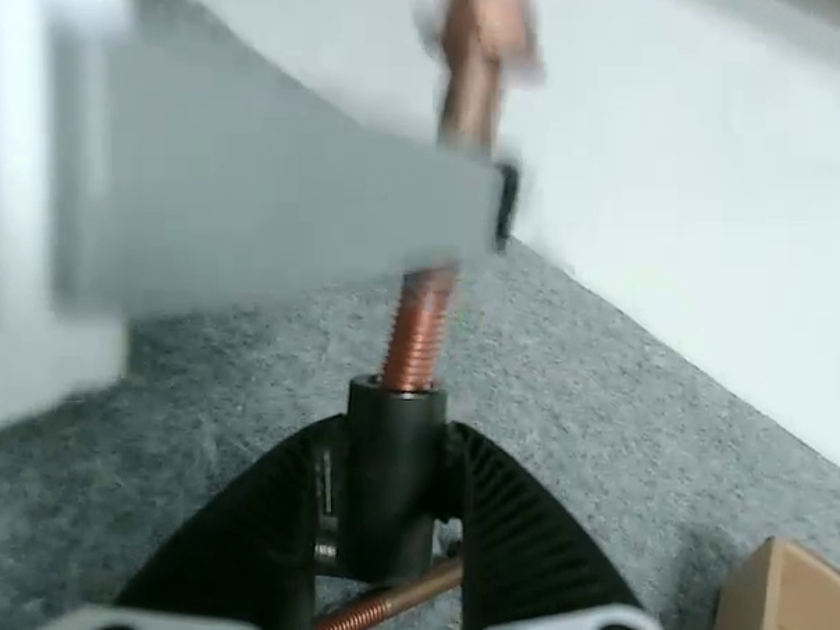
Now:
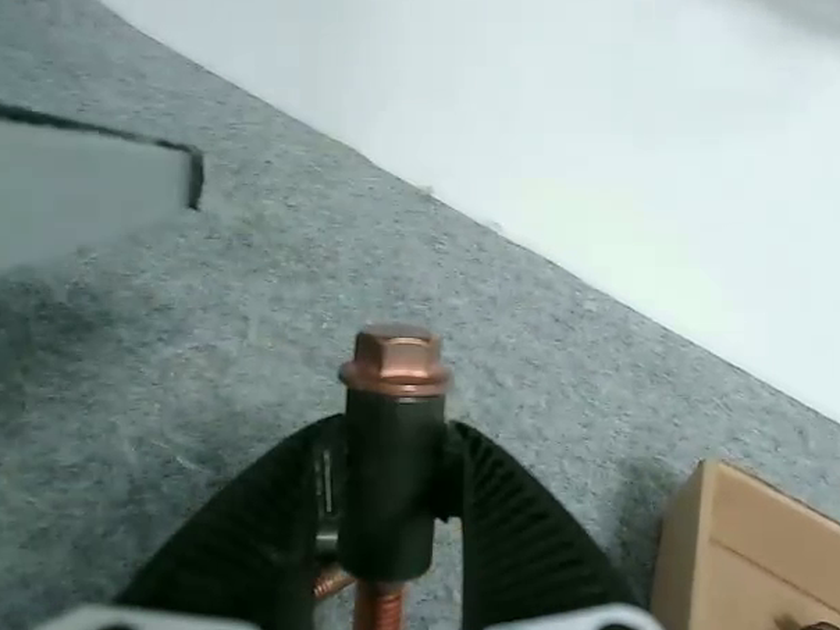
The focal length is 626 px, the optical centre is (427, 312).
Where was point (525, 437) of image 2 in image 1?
[586, 487]
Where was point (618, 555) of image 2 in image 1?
[673, 621]
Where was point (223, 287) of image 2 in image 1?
[306, 299]
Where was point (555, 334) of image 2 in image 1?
[622, 386]
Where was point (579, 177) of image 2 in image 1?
[661, 231]
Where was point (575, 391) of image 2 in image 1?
[638, 447]
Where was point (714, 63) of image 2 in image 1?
[815, 135]
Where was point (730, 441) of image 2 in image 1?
[795, 520]
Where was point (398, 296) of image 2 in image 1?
[469, 328]
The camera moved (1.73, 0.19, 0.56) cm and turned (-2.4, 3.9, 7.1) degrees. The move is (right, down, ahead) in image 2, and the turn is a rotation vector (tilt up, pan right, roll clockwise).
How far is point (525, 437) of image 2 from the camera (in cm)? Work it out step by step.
Same point in image 1: (586, 487)
Lens distortion: small
With the camera's turn undone = (586, 487) rotated by (2.4, -3.9, -7.1) degrees = (558, 439)
Disparity in x = 558 − 525 = 33 px
Pixels from centre = 558 − 427 = 131 px
Depth = (focal length × move right − pixels from centre × move ahead) ÷ disparity = (626 × 1.73 − 131 × 0.56) ÷ 33 = (1082.98 − 73.36) ÷ 33 = 1009.62 ÷ 33 = 30.6 cm
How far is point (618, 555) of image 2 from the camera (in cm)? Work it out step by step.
Same point in image 1: (673, 621)
Lens distortion: small
With the camera's turn undone = (673, 621) rotated by (2.4, -3.9, -7.1) degrees = (654, 553)
Disparity in x = 654 − 618 = 36 px
Pixels from centre = 654 − 427 = 227 px
Depth = (focal length × move right − pixels from centre × move ahead) ÷ disparity = (626 × 1.73 − 227 × 0.56) ÷ 36 = (1082.98 − 127.12) ÷ 36 = 955.86 ÷ 36 = 26.6 cm
